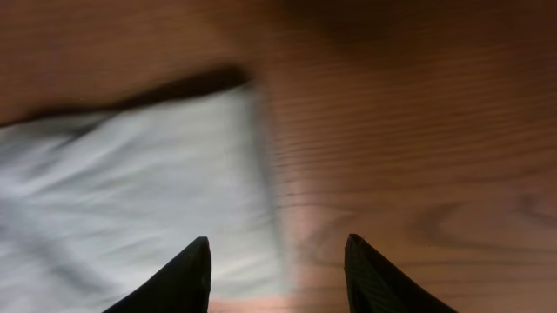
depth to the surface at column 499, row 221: 22.0 centimeters
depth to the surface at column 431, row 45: 17.8 centimeters
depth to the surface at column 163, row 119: 18.7 centimeters
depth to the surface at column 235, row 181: 20.3 centimeters
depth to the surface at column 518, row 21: 17.5 centimeters
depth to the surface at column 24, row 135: 18.7 centimeters
